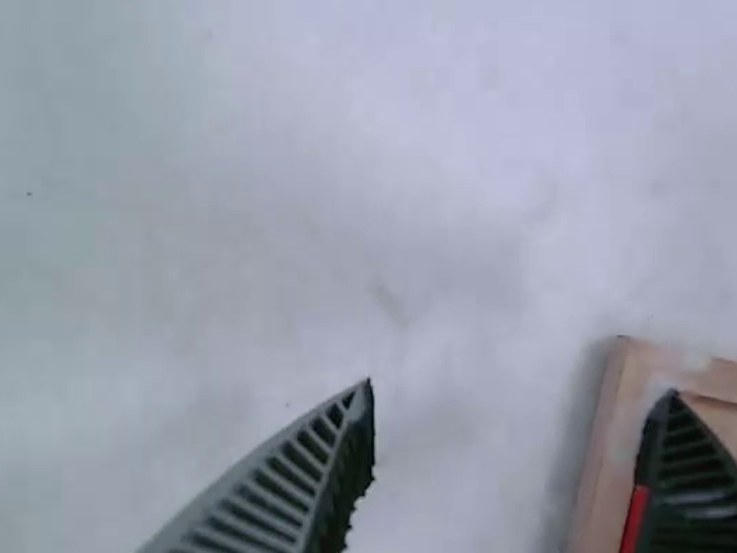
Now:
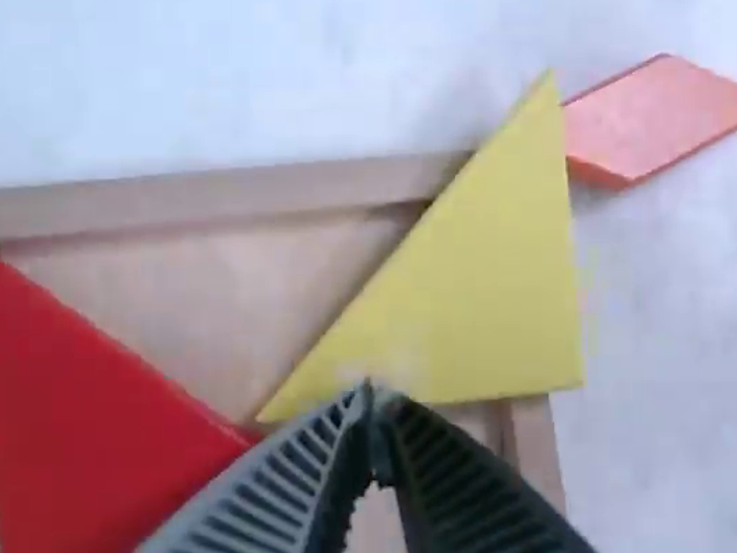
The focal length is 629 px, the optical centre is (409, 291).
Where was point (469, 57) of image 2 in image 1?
out of view
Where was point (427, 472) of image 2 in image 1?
on the gripper
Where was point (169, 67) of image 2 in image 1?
out of view
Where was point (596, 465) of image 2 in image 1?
out of view
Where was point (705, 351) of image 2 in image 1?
out of view
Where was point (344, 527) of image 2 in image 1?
on the gripper
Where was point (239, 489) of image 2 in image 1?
on the gripper
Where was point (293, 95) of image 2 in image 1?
out of view
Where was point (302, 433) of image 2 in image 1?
on the gripper
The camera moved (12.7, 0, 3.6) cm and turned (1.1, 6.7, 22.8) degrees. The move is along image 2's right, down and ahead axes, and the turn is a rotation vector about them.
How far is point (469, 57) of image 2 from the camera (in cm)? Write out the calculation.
Match in image 1: out of view, so can't triangulate
Estimated depth ≈ 14.8 cm
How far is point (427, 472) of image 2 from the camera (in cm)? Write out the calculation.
Match in image 1: it moves with the camera, so can't triangulate
Estimated depth ≈ 10.1 cm
